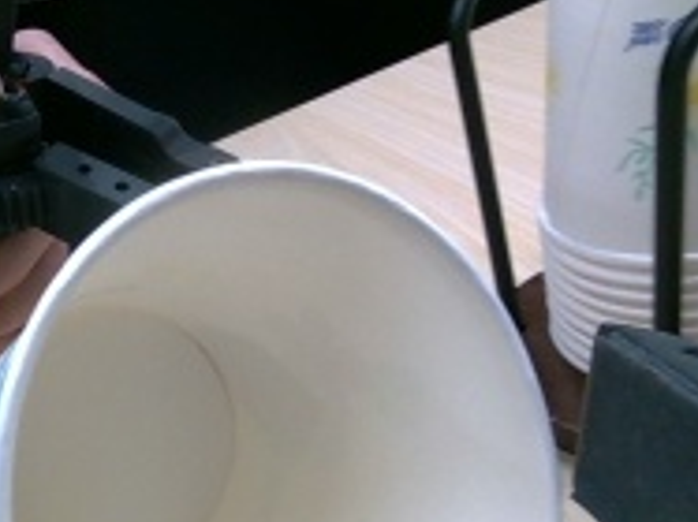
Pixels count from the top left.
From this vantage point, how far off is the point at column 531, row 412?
9.9 cm
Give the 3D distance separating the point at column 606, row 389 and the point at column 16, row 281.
14.2 cm
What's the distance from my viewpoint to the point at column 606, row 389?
9.6 cm
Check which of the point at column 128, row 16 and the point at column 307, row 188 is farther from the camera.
the point at column 128, row 16
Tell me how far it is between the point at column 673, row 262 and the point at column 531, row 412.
12.5 cm
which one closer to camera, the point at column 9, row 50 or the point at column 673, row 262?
the point at column 9, row 50
